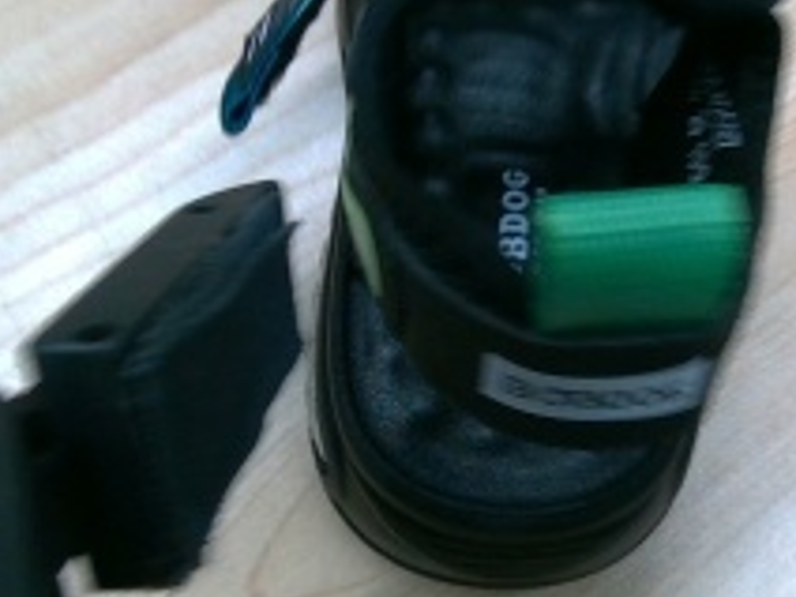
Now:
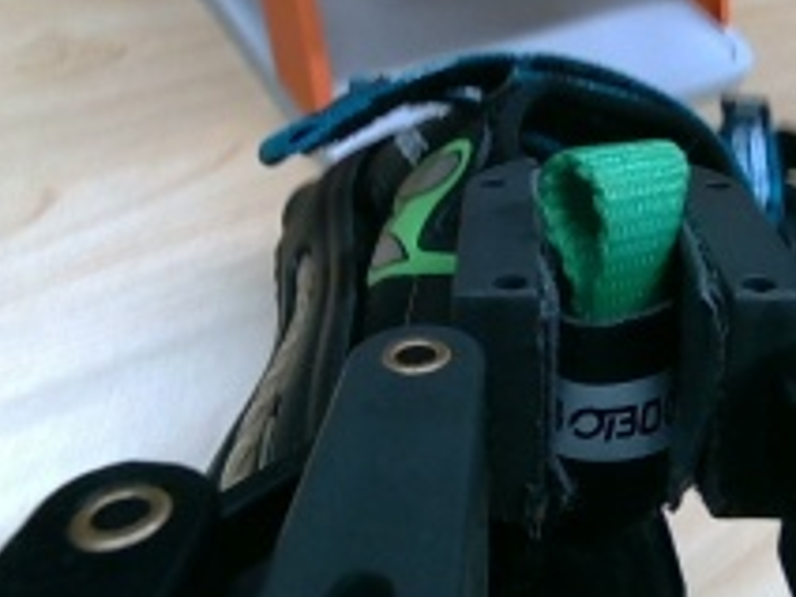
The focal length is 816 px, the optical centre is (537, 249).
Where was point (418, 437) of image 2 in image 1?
on the gripper
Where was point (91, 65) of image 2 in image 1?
out of view
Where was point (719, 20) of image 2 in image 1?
out of view
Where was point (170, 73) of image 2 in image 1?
out of view
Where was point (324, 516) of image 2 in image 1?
on the gripper
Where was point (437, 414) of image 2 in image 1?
on the gripper
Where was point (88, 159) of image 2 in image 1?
out of view
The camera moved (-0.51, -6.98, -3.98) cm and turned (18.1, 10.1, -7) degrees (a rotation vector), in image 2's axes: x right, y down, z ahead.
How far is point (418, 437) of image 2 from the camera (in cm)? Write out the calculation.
Match in image 1: it moves with the camera, so can't triangulate
Estimated depth ≈ 6.5 cm
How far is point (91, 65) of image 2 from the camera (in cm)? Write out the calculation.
Match in image 1: out of view, so can't triangulate
Estimated depth ≈ 30.3 cm
